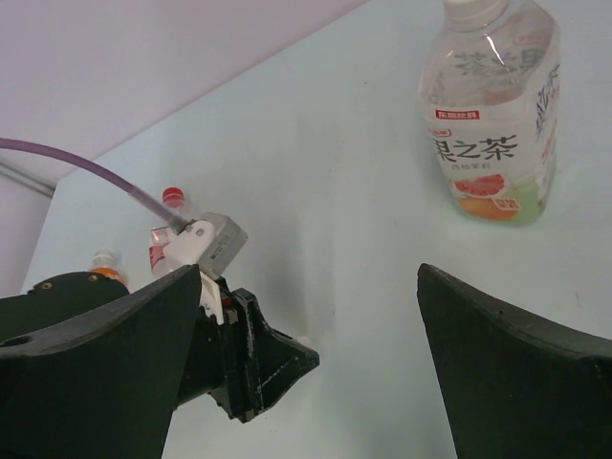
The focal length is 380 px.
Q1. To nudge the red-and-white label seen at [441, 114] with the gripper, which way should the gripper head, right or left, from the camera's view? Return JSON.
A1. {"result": "right"}

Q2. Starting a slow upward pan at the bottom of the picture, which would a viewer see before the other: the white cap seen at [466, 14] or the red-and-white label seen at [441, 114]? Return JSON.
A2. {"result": "the red-and-white label"}

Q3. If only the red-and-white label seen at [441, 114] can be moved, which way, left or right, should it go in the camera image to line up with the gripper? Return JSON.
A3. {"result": "left"}

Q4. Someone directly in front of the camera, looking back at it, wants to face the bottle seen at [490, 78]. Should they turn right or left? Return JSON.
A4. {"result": "left"}

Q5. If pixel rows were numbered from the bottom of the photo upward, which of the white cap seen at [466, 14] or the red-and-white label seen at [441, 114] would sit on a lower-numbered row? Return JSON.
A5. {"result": "the red-and-white label"}

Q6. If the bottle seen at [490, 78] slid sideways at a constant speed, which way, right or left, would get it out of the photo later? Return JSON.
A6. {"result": "left"}

